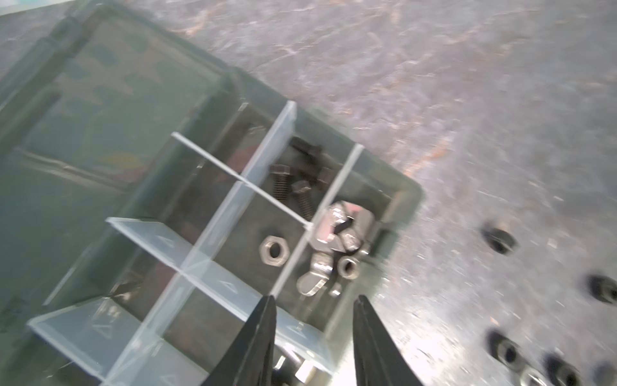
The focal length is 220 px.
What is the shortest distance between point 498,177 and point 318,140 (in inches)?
7.89

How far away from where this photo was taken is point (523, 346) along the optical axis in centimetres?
20.5

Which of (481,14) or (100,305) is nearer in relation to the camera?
(100,305)

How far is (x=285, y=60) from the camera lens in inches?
9.72

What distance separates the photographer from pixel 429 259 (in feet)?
0.707

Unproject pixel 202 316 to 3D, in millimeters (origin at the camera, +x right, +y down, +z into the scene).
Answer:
(-100, 110, 195)

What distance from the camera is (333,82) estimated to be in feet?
0.803

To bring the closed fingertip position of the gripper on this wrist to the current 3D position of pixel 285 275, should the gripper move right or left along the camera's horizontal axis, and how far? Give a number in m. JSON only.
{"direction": "left", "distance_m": 0.019}

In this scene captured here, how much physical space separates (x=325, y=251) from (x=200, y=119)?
155 millimetres

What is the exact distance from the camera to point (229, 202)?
0.530 ft

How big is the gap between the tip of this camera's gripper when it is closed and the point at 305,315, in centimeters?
12.1

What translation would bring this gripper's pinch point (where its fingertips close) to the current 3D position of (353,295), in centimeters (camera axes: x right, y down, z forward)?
(3.6, 3.8, 9.3)

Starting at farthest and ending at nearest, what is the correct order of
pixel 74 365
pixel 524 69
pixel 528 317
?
pixel 524 69 → pixel 528 317 → pixel 74 365

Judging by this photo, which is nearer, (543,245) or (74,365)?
(74,365)

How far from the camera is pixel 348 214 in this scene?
0.207m

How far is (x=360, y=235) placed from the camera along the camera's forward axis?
0.649 feet

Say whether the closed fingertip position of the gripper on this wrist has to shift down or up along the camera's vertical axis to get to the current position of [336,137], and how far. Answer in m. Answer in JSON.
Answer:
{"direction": "up", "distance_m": 0.090}

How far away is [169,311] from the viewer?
17.0cm

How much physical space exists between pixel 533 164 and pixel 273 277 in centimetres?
30.3

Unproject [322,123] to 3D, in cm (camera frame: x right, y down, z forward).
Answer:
(0.8, -5.0, 18.3)

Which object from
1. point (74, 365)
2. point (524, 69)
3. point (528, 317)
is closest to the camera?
point (74, 365)

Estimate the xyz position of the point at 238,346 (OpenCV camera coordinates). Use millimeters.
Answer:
(-22, 45, 65)

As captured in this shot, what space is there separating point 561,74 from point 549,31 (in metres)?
0.058

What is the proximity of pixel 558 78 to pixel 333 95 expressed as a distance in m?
0.276

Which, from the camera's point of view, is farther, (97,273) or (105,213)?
(105,213)

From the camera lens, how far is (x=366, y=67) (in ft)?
0.822

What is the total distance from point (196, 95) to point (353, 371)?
29.7 centimetres
